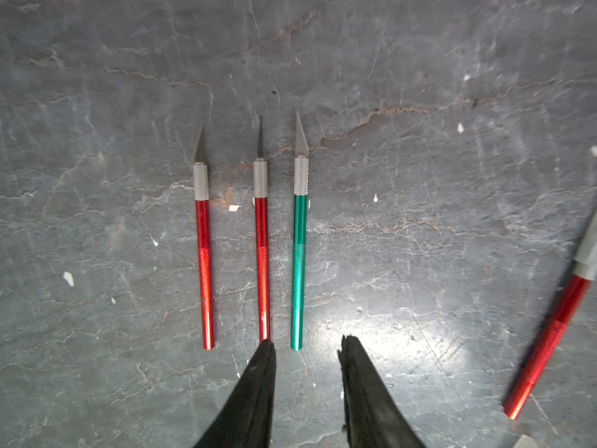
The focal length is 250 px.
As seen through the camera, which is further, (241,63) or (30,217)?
(30,217)

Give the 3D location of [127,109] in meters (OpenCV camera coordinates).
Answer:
(-0.102, -0.064, 0.152)

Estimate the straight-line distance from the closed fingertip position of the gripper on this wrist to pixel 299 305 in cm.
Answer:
6.2

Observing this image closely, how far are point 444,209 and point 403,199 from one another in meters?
0.024

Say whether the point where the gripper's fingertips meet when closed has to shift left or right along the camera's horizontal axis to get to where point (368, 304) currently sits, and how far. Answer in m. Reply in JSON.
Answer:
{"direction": "right", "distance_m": 0.040}

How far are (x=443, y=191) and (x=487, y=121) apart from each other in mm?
41

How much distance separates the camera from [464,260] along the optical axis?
147 millimetres

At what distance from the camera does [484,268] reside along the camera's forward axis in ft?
0.480

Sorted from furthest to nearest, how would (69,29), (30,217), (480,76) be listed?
(30,217) > (69,29) > (480,76)

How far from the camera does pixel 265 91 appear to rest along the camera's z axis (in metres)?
0.140

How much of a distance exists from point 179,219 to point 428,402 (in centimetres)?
19.9

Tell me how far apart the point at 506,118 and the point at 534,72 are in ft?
0.079

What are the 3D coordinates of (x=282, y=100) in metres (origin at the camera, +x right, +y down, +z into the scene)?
(-0.009, -0.066, 0.140)

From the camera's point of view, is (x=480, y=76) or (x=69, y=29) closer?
(x=480, y=76)

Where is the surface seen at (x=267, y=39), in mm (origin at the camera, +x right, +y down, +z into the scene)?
(-17, -95, 135)

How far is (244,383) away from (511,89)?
6.92 inches

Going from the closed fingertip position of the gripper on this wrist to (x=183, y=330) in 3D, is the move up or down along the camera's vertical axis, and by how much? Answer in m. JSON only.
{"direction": "down", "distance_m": 0.021}

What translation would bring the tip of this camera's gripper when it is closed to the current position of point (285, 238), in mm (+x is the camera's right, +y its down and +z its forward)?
(-12, -39, 60)

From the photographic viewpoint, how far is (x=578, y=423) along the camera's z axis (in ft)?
0.524

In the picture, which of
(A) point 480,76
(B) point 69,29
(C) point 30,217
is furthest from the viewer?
(C) point 30,217

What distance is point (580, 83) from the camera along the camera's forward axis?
121mm

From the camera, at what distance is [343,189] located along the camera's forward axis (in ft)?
0.480

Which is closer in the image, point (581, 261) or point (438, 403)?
point (581, 261)

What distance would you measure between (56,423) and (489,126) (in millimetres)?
360

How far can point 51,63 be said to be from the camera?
0.498 ft

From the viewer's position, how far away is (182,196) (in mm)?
159

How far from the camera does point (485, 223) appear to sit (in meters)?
0.141
